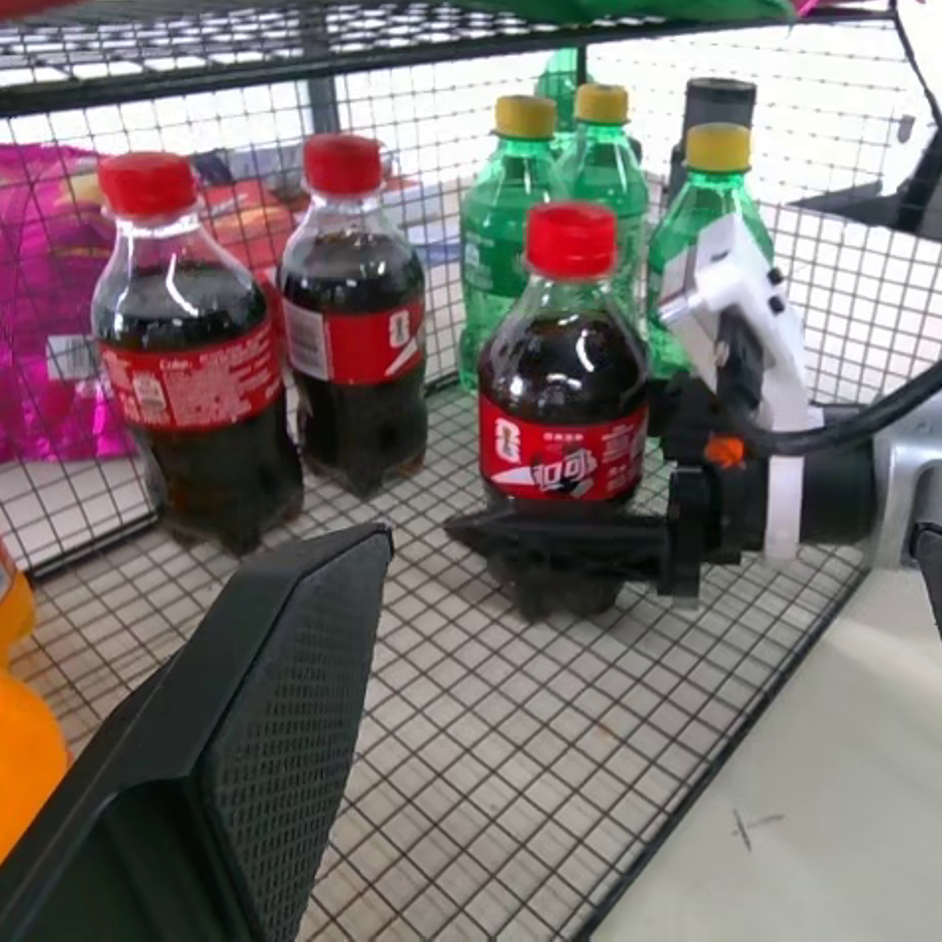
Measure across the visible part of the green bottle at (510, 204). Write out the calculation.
Actual size ~ 13.7 cm
Edge pixels: (459, 354), (547, 100)
Size in the image = sqrt((547 - 459)**2 + (354 - 100)**2) = 269 px
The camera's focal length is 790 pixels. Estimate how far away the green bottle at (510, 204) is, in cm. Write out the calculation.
Depth = focal length * actual size / size in the image = 790 * 13.7 / 269 = 40.2 cm
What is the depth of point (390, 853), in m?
0.234
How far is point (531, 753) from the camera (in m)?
0.264
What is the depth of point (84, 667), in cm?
28.5
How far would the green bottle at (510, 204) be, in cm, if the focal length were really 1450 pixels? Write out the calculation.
Depth = focal length * actual size / size in the image = 1450 * 13.7 / 269 = 73.8 cm
